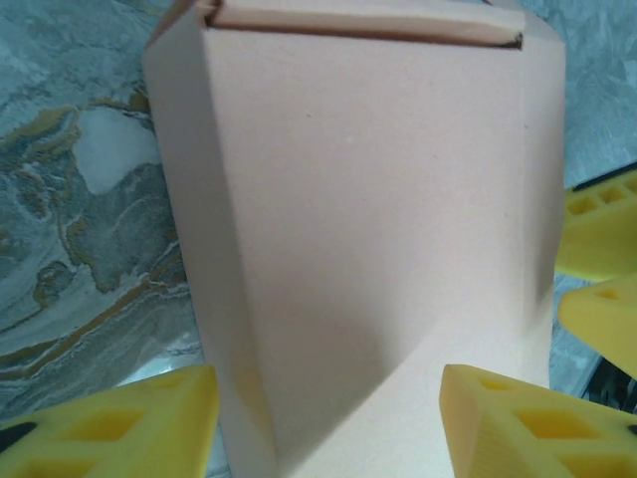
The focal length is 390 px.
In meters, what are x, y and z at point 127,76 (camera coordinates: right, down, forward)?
(-0.046, -0.038, 0.091)

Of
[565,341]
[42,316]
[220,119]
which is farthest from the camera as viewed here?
[565,341]

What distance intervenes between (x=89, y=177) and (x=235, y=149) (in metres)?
0.04

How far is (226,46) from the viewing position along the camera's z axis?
0.208 feet

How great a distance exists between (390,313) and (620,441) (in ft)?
0.15

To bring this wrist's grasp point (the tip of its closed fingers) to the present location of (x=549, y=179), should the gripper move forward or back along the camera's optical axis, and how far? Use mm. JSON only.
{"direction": "forward", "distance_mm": 41}

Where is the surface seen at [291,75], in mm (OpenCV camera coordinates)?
(-6, -30, 70)

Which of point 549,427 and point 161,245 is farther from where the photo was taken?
point 161,245

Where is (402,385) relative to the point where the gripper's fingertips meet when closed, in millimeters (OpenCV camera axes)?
(19, 3, 7)

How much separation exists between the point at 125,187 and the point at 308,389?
0.06m

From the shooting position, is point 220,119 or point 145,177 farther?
point 145,177

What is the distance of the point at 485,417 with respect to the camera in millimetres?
69

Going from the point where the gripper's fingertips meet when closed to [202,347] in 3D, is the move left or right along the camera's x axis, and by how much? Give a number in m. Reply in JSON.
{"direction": "left", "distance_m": 0.035}

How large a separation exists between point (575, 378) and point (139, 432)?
346 mm

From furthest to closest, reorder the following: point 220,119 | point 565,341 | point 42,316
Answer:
point 565,341 → point 42,316 → point 220,119

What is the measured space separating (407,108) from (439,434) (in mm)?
91

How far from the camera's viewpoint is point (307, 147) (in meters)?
0.07

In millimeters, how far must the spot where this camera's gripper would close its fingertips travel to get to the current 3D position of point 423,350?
28

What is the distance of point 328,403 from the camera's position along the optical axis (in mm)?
87

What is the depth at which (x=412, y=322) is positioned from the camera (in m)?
0.10

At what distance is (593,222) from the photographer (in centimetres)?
16.1

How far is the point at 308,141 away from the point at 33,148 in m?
0.06

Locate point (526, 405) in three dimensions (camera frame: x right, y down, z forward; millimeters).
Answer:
(36, 30, 69)

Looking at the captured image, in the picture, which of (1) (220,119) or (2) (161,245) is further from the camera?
(2) (161,245)

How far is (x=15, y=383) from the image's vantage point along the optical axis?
3.37 inches

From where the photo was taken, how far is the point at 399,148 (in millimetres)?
87

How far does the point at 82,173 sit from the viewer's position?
0.09 m
